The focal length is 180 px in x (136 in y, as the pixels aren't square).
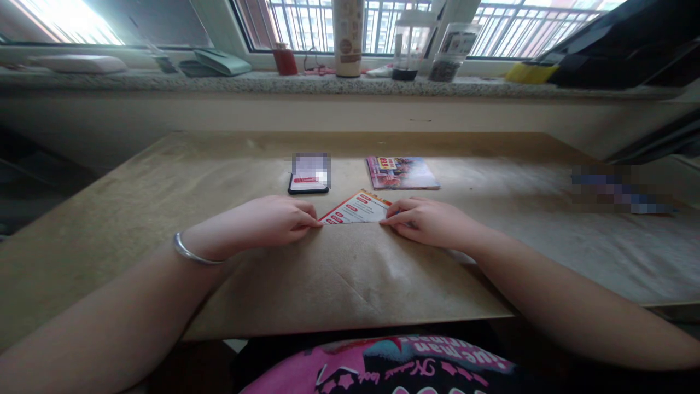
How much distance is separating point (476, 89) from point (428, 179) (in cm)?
34.0

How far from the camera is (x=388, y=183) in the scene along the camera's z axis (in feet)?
1.22

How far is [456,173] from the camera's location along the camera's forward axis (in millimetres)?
409

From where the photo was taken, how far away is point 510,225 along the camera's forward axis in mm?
297

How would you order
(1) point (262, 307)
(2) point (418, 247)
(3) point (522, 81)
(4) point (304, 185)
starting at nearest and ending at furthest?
(1) point (262, 307) < (2) point (418, 247) < (4) point (304, 185) < (3) point (522, 81)

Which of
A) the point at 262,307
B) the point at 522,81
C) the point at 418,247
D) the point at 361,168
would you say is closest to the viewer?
the point at 262,307

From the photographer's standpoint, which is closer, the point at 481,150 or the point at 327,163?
the point at 327,163

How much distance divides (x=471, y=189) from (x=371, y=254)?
280 millimetres

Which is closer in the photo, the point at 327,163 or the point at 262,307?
the point at 262,307

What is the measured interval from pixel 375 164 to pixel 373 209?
6.54 inches

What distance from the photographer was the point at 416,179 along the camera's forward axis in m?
0.38

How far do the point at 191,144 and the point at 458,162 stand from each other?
695mm

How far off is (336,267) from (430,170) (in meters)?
0.34

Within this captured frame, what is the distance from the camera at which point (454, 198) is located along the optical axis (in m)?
0.34

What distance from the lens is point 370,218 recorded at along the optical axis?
0.30m

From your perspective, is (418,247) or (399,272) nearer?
(399,272)

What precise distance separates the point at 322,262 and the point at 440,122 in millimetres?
609

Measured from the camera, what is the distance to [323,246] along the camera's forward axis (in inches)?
10.34

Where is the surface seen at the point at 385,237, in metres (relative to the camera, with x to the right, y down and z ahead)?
(0.047, 0.085, 0.279)

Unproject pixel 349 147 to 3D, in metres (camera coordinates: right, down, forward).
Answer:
(-0.016, -0.180, 0.468)

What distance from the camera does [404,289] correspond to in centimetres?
22.3

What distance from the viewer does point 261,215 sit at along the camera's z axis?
7.63 inches

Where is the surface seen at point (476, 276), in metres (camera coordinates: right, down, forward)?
(0.166, 0.142, 0.240)
